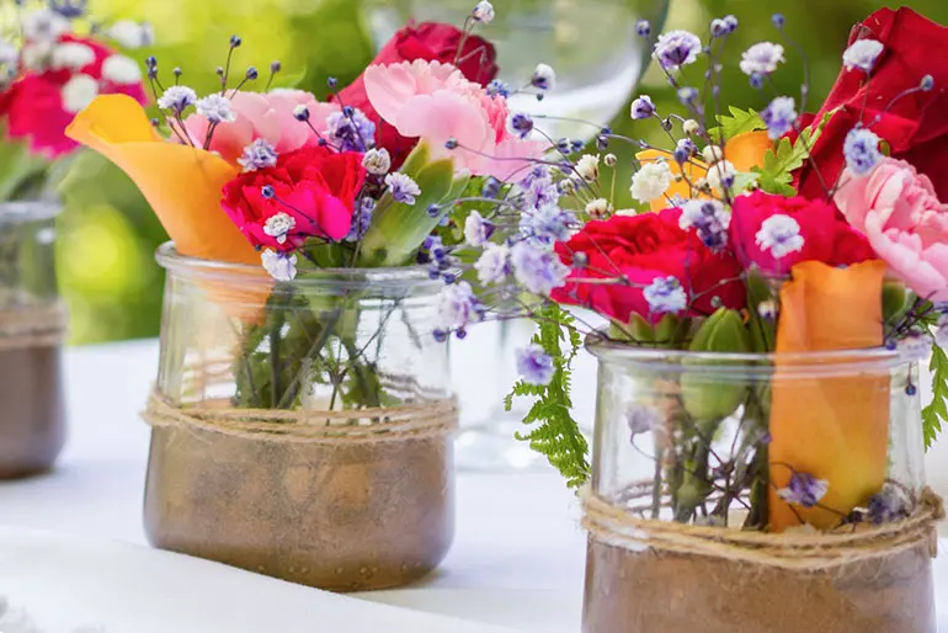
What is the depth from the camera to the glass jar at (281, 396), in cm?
66.6
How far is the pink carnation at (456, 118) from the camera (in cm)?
64.2
